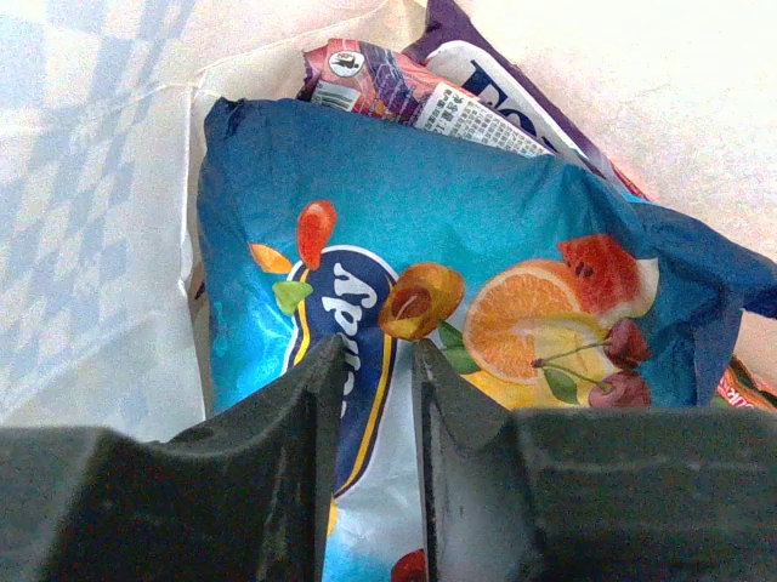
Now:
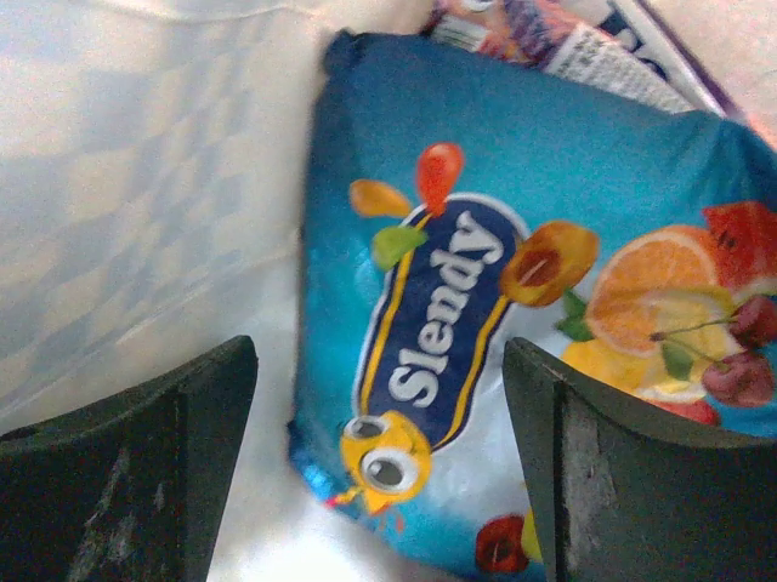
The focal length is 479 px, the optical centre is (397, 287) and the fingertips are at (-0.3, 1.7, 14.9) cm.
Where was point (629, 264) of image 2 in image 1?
[494, 299]
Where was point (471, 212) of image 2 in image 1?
[343, 263]
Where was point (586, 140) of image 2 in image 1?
[447, 187]
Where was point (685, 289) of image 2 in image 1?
[552, 317]
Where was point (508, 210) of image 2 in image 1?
[377, 257]
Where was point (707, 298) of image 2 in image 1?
[577, 324]
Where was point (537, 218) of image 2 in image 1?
[404, 262]
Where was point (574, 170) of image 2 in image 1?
[436, 216]
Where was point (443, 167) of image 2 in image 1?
[319, 224]
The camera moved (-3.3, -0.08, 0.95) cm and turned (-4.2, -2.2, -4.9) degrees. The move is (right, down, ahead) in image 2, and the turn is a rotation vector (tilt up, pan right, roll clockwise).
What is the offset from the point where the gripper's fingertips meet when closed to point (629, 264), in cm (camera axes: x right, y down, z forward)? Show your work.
Match in image 1: (494, 299)
Lens distortion: small
Without the rotation = (494, 299) rotated by (4.2, 2.2, 4.9) degrees = (513, 273)
Disparity in x = 513 - 629 = -116 px
Pixels from centre = 513 - 397 = 116 px
Depth = (focal length * move right - pixels from centre * move ahead) / disparity = (479 * (-3.3) - 116 * 0.95) / (-116) = (-1580.7 - 110.2) / (-116) = -1690.9 / (-116) = 14.6 cm
Right of the camera = (x - centre x) * depth / focal length = (629 - 397) * 14.6 / 479 = 7.1 cm
Down from the camera = (y - centre y) * depth / focal length = (264 - 287) * 14.6 / 479 = -0.7 cm
From the fingertips = (right, down, depth) - fingertips = (7.1, -0.7, 14.6) - (-0.3, 1.7, 14.9) = (7.4, -2.4, -0.3) cm
Would the fingertips close on that exact spot? no
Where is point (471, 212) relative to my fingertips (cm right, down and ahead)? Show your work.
Match in image 1: (343, 263)
Lens distortion: small
Without the rotation = (343, 263) rotated by (4.2, 2.2, 4.9) degrees = (365, 224)
Disparity in x = 365 - 471 = -106 px
Pixels from centre = 365 - 397 = -32 px
Depth = (focal length * move right - pixels from centre * move ahead) / disparity = (479 * (-3.3) - (-32) * 0.95) / (-106) = (-1580.7 - (-30.4)) / (-106) = -1550.3 / (-106) = 14.6 cm
Right of the camera = (x - centre x) * depth / focal length = (471 - 397) * 14.6 / 479 = 2.3 cm
Down from the camera = (y - centre y) * depth / focal length = (212 - 287) * 14.6 / 479 = -2.3 cm
From the fingertips = (right, down, depth) - fingertips = (2.3, -2.3, 14.6) - (-0.3, 1.7, 14.9) = (2.6, -4.0, -0.3) cm
Would the fingertips close on that exact spot? no
